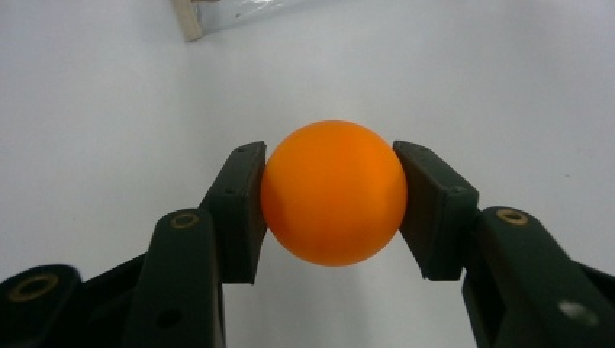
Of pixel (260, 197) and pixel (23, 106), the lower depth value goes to pixel (260, 197).
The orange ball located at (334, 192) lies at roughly three inches from the camera.
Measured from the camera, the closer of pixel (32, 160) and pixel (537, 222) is pixel (537, 222).
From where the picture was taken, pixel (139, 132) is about seven inches away.
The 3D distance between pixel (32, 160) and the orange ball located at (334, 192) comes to eight inches.
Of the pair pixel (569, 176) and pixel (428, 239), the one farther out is pixel (569, 176).
